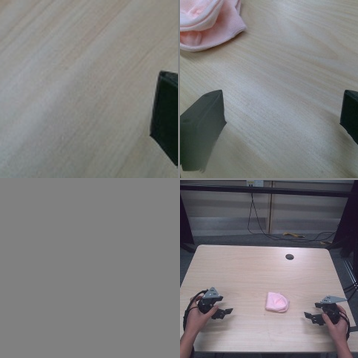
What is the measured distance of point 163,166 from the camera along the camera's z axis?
13.3cm

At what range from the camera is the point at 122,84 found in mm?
146

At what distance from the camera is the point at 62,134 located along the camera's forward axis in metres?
0.127

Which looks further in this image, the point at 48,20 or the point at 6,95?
the point at 48,20

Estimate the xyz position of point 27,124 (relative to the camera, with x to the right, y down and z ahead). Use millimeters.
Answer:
(-26, 15, 125)

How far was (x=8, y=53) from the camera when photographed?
0.137 metres

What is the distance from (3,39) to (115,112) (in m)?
0.063

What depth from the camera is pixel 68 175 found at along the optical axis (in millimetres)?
121

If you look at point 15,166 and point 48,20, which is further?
point 48,20

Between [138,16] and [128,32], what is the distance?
0.014 m

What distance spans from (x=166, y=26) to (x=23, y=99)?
0.089 metres

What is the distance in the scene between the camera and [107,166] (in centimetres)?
12.7

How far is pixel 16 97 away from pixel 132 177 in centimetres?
5.8

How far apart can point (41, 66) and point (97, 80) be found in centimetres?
2.7

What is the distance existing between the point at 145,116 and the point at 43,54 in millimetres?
54

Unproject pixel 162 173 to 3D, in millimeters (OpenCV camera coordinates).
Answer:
(28, 34, 131)

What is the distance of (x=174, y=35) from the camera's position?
169mm

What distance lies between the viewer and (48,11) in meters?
0.155

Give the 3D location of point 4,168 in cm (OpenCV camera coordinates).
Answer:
(-3.3, 3.2, 11.4)

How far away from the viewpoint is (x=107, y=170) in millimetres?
126
